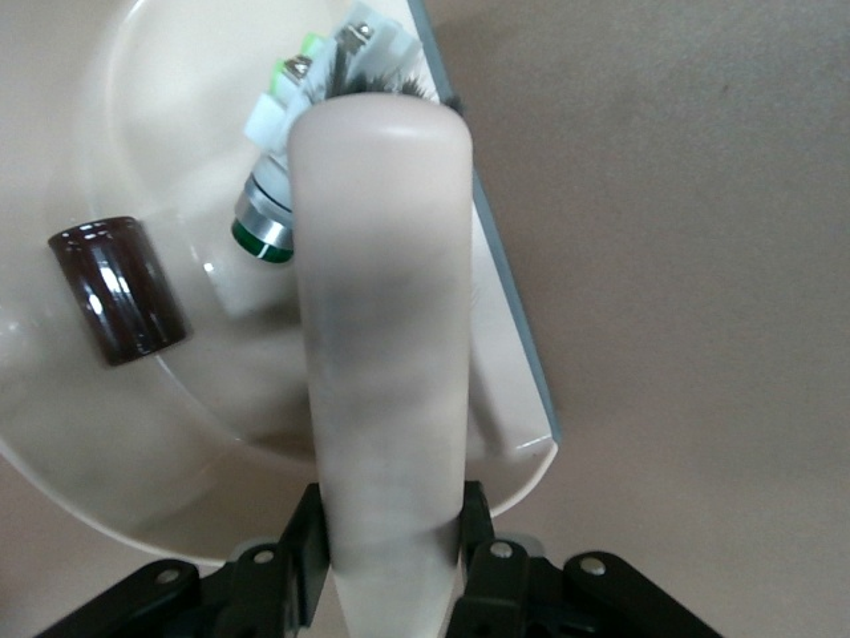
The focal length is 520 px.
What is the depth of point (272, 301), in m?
0.208
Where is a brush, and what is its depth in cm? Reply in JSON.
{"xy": [385, 334], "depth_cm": 11.7}
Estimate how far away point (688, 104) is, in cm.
16.1
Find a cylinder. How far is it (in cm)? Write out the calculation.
Location: (120, 290)
Edges: (89, 222), (152, 354)
Apparent size = √((152 - 89)² + (354 - 222)²) = 146 px
Physical size ≈ 5.4 cm
Depth = focal length · physical size / apparent size = 520 · 5.4 / 146 = 19.2 cm
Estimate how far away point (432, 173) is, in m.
0.110
